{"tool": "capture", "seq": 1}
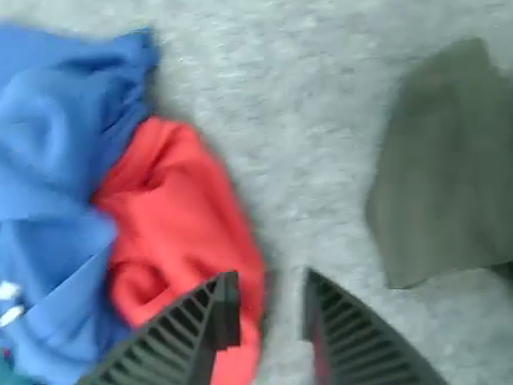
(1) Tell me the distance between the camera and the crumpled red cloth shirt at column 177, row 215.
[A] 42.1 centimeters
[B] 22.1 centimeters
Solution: B
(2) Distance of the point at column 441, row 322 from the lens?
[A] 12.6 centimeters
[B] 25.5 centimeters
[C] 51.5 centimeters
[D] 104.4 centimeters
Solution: B
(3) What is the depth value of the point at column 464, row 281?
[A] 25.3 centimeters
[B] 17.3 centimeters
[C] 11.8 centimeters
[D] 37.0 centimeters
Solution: A
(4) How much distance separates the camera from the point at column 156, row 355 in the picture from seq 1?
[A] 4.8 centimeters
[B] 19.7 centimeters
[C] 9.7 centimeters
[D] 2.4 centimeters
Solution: C
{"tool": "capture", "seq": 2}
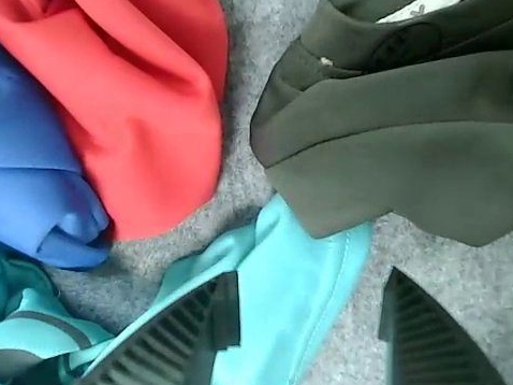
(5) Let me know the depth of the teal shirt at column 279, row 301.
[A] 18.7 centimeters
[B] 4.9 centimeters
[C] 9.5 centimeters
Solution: A
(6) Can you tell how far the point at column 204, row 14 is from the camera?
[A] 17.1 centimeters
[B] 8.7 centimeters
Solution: A
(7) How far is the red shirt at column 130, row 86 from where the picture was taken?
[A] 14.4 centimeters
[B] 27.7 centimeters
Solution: A
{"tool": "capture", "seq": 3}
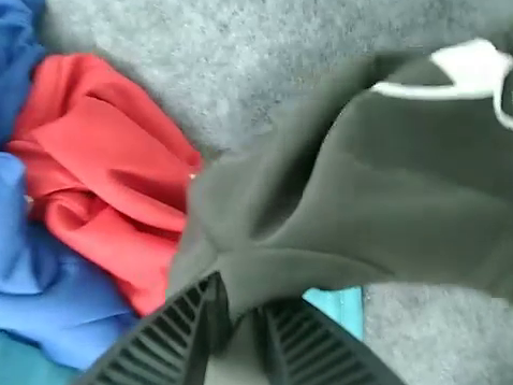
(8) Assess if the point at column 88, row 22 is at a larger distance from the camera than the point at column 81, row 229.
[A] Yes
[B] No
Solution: A
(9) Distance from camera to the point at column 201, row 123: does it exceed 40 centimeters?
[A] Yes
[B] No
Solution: B
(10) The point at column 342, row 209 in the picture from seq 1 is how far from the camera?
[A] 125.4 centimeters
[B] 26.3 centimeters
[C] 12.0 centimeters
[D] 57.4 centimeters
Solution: B
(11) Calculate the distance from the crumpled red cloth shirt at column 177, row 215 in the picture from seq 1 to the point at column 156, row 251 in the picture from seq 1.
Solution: 1.9 centimeters
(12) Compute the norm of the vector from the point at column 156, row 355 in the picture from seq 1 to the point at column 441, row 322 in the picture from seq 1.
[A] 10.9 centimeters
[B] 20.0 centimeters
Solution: B
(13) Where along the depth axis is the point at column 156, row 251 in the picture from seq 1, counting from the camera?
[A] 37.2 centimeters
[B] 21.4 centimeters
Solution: B
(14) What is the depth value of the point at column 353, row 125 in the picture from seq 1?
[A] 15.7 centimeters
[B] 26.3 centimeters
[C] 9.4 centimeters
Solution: B
